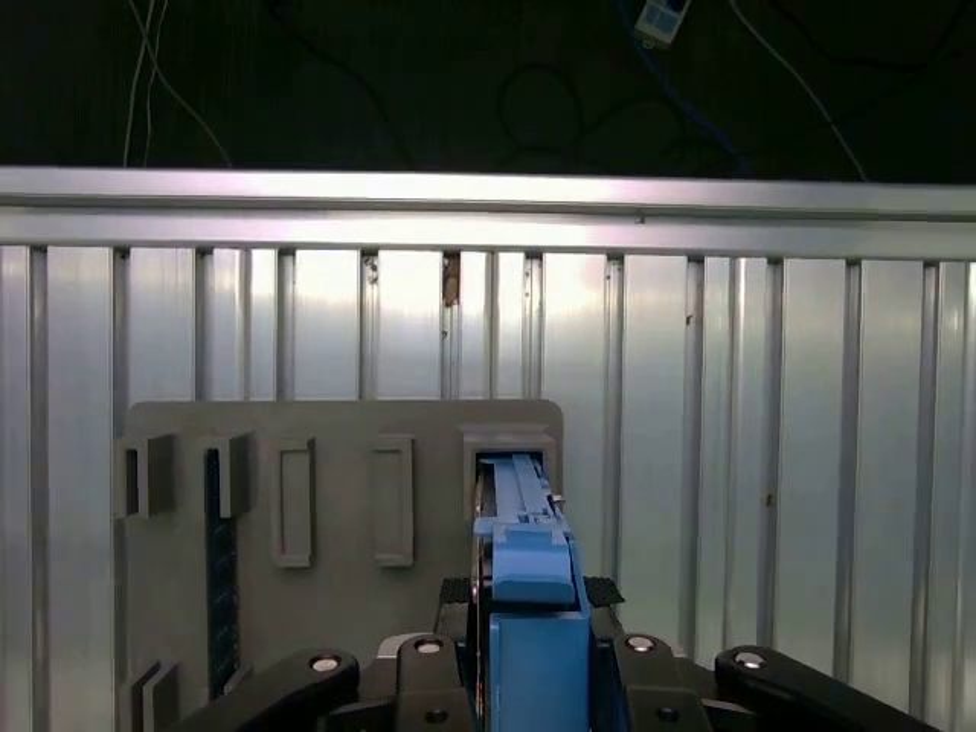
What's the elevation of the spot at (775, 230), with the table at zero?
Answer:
about 0.0 cm
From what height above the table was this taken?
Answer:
about 29.6 cm
